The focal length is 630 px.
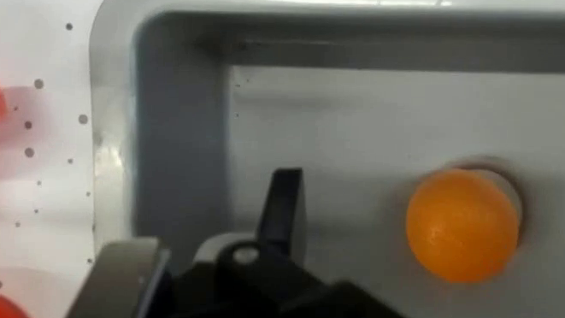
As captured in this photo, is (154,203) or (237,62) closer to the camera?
(154,203)

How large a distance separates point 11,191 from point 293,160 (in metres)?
0.104

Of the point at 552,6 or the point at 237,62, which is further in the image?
the point at 237,62

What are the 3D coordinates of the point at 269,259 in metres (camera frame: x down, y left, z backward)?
(0.018, 0.002, -0.116)

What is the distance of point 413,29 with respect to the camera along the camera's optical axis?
0.221 metres

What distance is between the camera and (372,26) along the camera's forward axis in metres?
0.217

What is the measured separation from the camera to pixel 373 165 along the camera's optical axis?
0.847ft

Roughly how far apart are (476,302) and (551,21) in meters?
0.126

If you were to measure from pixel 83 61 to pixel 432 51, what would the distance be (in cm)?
12.8

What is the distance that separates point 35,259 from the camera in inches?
8.98

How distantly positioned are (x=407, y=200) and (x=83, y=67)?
0.133 meters

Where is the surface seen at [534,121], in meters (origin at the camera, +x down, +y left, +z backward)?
(-0.014, -0.100, -0.238)

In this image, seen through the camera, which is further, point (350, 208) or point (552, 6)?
point (350, 208)

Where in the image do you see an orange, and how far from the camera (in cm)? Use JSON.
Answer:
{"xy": [462, 229], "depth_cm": 20.0}

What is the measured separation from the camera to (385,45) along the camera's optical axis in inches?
9.75

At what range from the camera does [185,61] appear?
0.777 feet

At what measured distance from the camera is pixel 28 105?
21.9 cm

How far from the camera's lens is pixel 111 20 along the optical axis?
20.6 cm
